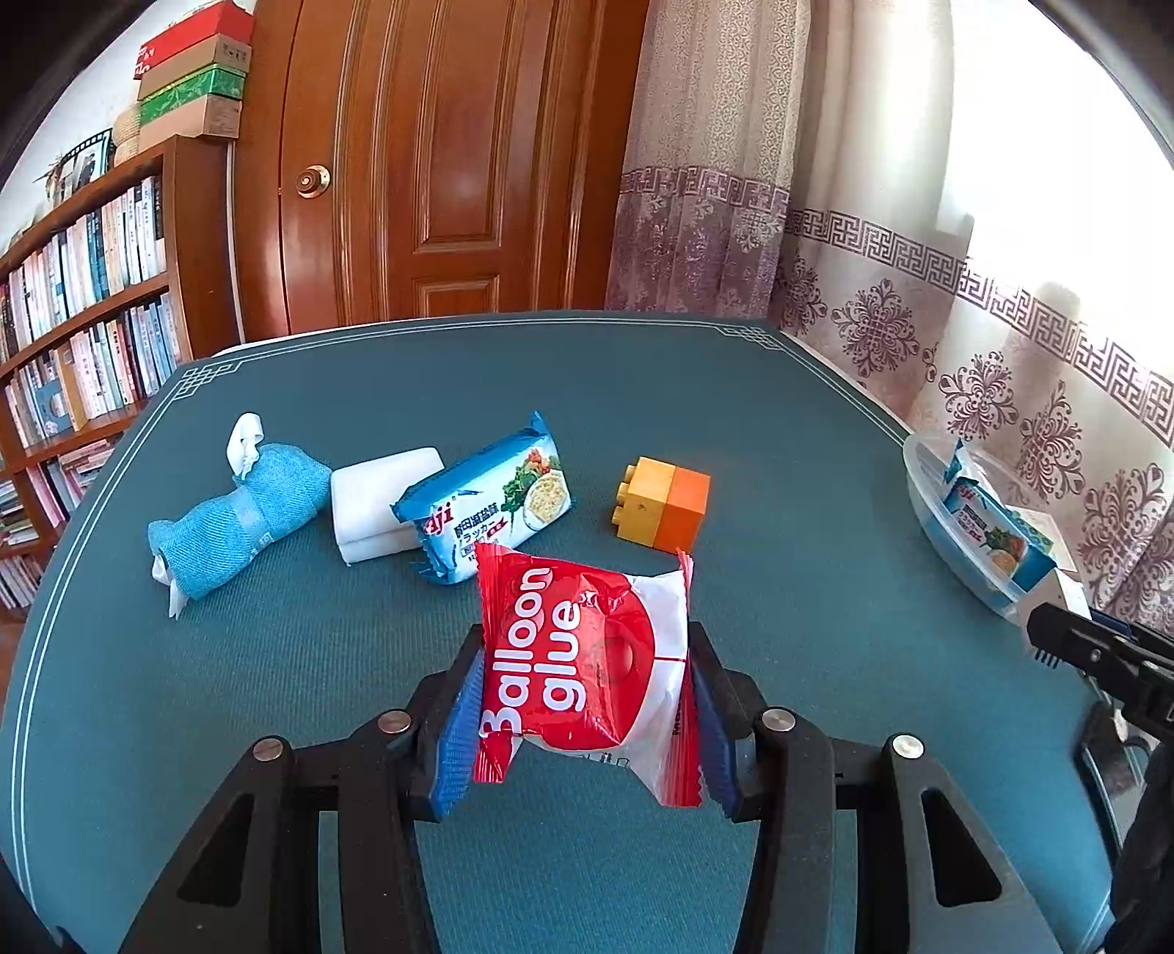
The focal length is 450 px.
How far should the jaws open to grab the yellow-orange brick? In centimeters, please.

about 4.2 cm

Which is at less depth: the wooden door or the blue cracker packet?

the blue cracker packet

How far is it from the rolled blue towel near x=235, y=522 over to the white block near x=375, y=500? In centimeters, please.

about 7.4 cm

